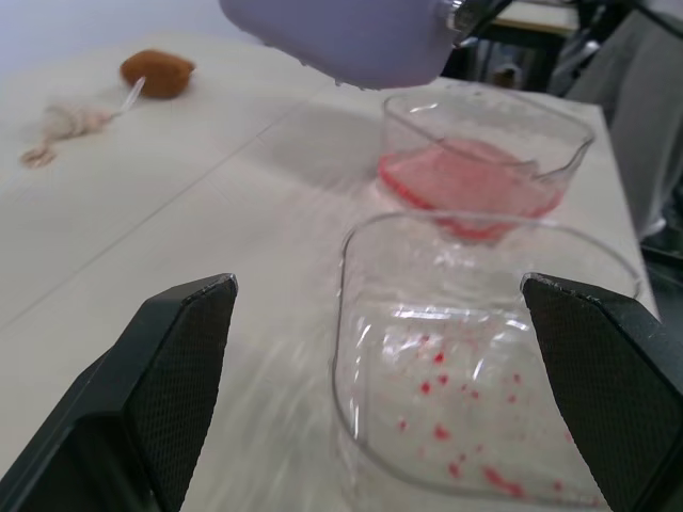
### I want to know how far the surface at [237, 185] is from the camera. Answer in millimetres.
382mm.

### What distance is the surface at [121, 244] from the camera at (millimetres)?
308mm.

### How far into the scene is the surface at [350, 216], counting from the camera (millimetres)?
358mm.

### how far is it the surface at [121, 244] to the surface at [177, 318]
Answer in millimetres.
275mm.

### Need to know the nearer one: the surface at [40, 317] or the surface at [575, 427].
The surface at [575, 427].

### For this photo, is the surface at [177, 318] or the surface at [40, 330] closer to the camera?
The surface at [177, 318].

### Calculate the distance from the surface at [40, 317] to the surface at [40, 330]. Answer in millimetres.
11mm.

